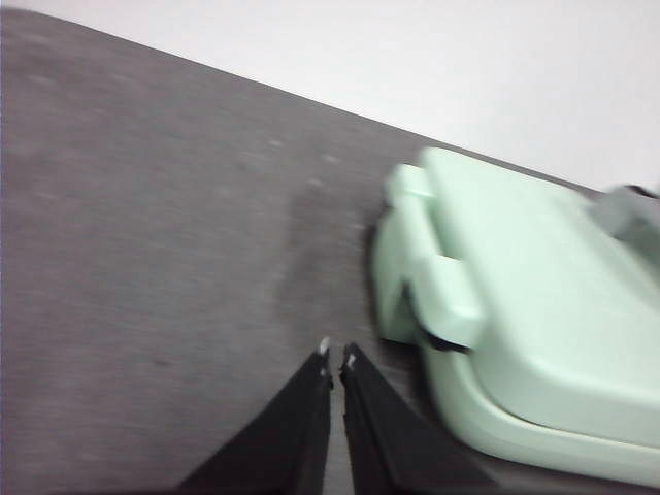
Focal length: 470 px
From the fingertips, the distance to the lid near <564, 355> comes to 13.7 centimeters.
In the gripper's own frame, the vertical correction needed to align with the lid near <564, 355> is 4.9 centimeters down.
